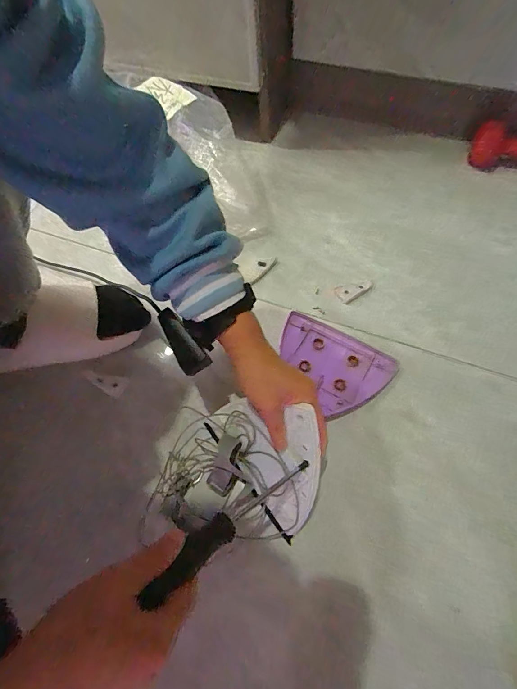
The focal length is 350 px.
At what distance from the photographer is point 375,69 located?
637 mm

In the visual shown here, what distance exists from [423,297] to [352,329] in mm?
127

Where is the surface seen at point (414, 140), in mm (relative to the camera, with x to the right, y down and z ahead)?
(326, -426, 724)

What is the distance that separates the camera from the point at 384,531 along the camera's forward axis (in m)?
0.382

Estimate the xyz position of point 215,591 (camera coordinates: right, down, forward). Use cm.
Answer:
(-4.5, 25.9, 36.3)

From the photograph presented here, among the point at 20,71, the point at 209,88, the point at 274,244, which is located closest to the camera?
the point at 20,71

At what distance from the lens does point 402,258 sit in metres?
0.566

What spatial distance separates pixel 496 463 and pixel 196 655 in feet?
1.275

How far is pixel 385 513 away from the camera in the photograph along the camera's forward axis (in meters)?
0.390

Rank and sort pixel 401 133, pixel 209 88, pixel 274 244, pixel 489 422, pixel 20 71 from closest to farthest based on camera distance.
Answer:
pixel 20 71
pixel 489 422
pixel 274 244
pixel 209 88
pixel 401 133

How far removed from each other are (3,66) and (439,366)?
0.510m

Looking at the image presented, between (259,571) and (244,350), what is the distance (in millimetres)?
243

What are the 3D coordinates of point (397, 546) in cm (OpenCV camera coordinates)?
(15.0, 21.9, 37.4)

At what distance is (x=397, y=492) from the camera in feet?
1.315

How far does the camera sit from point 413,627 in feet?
1.120

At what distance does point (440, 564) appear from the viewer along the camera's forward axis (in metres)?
0.363

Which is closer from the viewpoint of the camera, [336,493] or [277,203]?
[336,493]

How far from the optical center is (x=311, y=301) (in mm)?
526

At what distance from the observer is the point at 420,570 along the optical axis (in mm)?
363

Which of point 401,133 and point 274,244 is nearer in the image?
point 274,244

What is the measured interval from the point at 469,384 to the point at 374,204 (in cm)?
35.6

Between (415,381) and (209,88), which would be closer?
(415,381)

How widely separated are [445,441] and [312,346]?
201 mm
